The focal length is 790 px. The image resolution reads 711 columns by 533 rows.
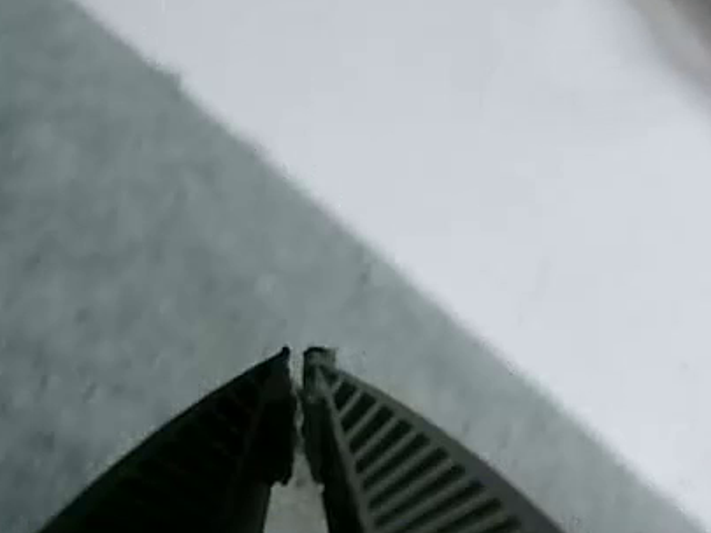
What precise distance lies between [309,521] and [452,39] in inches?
10.10

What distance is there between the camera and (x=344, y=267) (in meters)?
0.44

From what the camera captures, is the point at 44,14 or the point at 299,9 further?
the point at 299,9

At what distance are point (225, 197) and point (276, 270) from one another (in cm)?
4.6

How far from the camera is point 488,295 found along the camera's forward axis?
504 mm

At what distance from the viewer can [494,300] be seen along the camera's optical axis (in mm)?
505

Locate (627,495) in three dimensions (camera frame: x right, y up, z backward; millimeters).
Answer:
(184, -155, -543)

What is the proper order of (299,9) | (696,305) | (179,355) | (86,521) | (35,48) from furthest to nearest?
1. (696,305)
2. (299,9)
3. (35,48)
4. (179,355)
5. (86,521)

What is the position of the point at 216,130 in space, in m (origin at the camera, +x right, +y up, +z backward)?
(-0.076, 0.075, -0.432)

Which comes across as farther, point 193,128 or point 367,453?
point 193,128

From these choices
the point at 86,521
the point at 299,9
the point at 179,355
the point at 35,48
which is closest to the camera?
the point at 86,521

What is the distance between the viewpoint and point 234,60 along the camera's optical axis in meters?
0.43

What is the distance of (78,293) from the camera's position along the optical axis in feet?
0.90

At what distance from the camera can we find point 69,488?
225mm

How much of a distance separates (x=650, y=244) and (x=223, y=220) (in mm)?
260

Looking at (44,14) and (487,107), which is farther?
(487,107)

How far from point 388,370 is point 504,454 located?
0.303ft

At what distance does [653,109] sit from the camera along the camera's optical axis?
433 mm

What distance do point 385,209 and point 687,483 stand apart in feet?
1.03

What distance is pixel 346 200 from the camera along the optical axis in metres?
0.47

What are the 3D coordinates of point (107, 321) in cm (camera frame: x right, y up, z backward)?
(-8.7, -1.9, -27.8)

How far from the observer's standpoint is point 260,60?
0.43 metres

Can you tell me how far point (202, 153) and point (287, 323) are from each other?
10.6 centimetres
